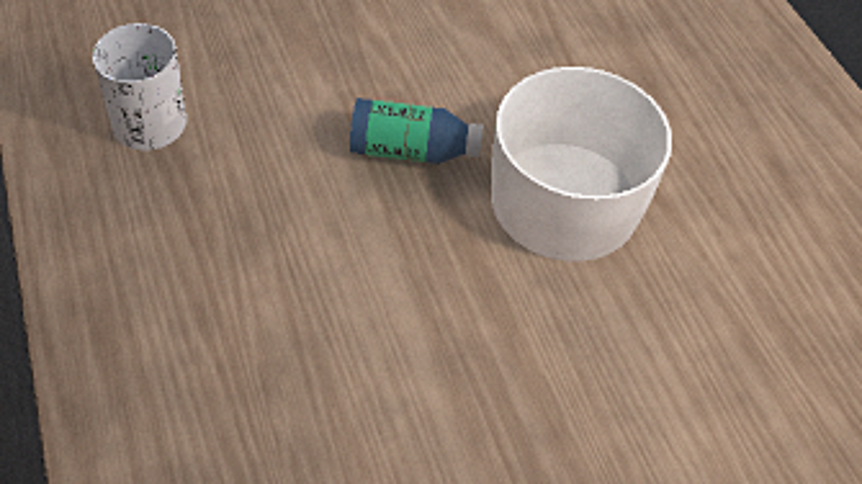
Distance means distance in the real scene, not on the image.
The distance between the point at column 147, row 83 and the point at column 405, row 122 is 23.1 centimetres.
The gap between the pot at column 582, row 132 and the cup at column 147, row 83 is 28.9 centimetres.
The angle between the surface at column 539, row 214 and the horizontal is 87°.
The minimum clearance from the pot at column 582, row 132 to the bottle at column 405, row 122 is 1.4 centimetres.
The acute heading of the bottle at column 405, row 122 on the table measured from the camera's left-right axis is 7°.
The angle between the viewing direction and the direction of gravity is 35°.
